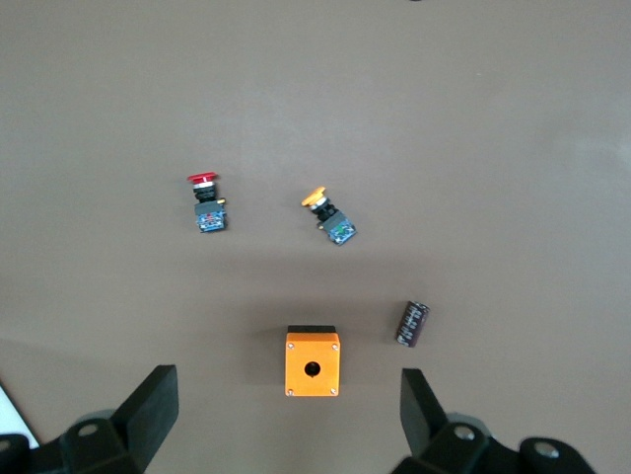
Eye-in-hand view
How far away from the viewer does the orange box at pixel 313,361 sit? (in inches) 21 in
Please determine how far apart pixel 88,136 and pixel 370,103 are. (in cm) 39 cm
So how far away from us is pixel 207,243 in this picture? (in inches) 21 in
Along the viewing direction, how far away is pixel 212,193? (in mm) 513 mm
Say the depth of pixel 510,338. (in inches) 23 in
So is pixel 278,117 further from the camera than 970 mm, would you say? no
